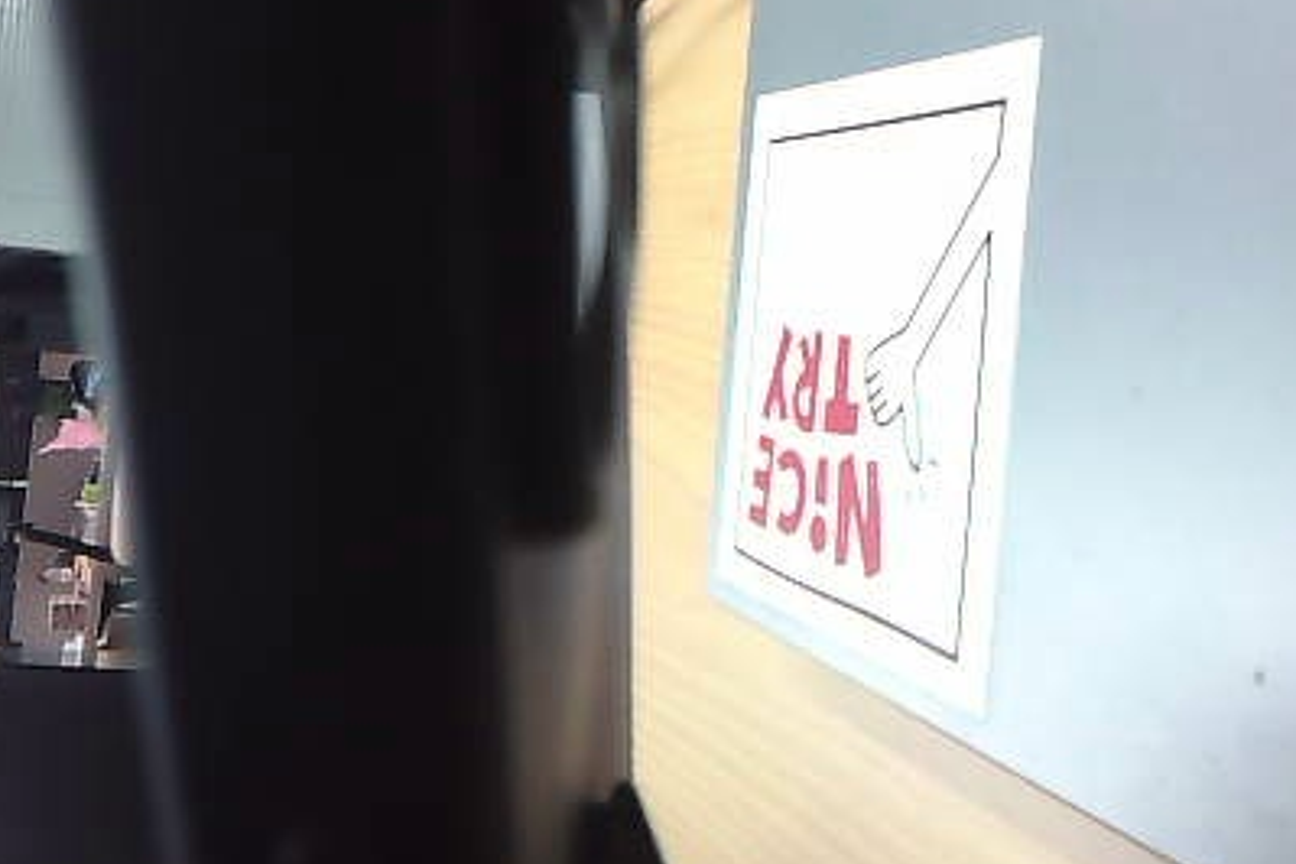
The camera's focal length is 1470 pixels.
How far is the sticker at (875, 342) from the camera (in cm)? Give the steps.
True span ≈ 9.3 cm
Edges: (847, 662), (900, 67)
Span in the image = √((900 − 847)² + (662 − 67)²) = 597 px
Depth = focal length × true span ÷ span in the image = 1470 × 9.3 ÷ 597 = 22.9 cm
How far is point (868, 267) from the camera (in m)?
0.234
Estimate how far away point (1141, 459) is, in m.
0.170
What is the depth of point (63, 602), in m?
5.229
